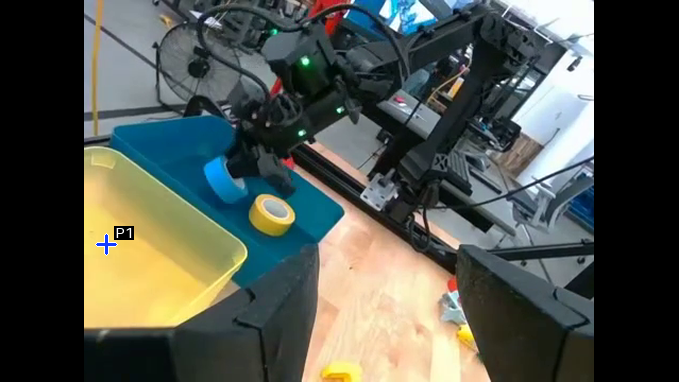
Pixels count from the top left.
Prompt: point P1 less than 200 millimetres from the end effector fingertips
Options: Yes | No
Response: No

